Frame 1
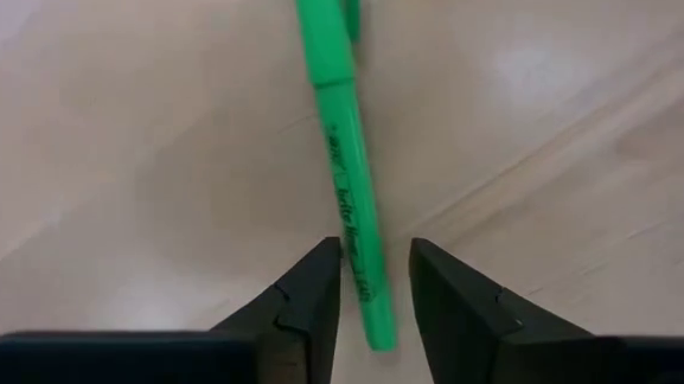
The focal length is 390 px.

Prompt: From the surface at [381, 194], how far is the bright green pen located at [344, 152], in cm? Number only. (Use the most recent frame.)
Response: 2.0

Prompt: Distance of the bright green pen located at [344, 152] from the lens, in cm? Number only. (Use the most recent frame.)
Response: 9.6

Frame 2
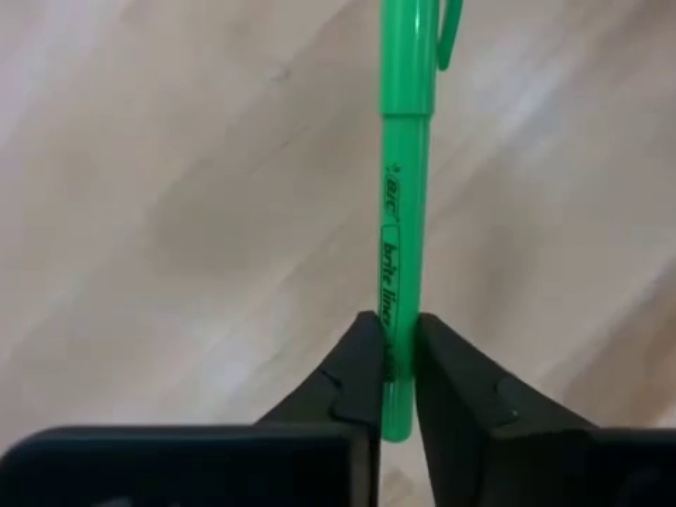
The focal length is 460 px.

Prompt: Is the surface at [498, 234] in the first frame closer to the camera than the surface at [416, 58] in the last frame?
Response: No

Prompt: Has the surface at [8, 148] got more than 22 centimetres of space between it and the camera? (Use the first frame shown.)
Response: No

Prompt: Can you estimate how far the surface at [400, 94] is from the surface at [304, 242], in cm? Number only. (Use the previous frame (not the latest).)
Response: 5.0

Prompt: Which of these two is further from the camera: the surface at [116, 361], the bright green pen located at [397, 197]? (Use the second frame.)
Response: surface at [116, 361]

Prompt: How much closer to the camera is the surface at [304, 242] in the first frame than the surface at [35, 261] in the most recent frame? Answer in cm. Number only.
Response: 3.7

